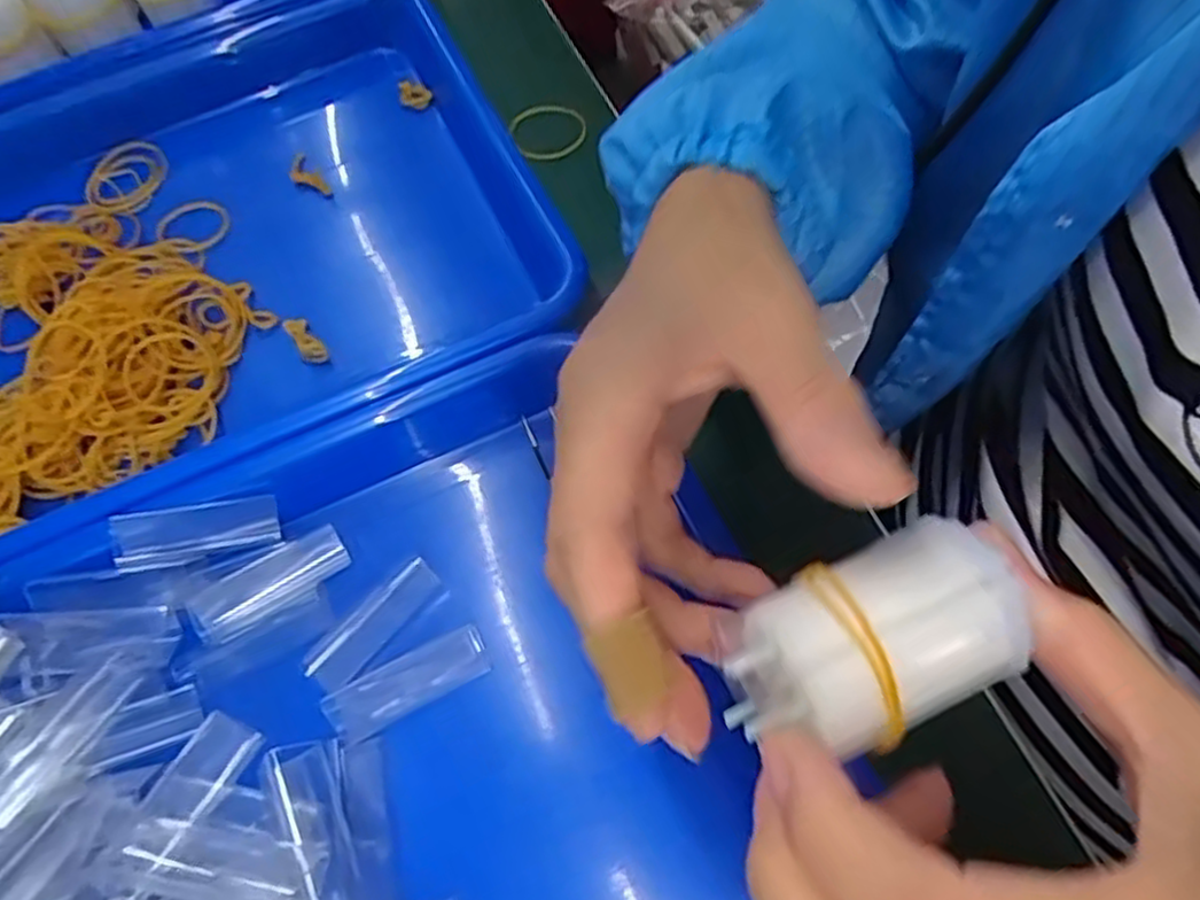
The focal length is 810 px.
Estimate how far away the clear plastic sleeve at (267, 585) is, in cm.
29.0
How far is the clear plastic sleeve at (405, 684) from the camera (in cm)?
27.8
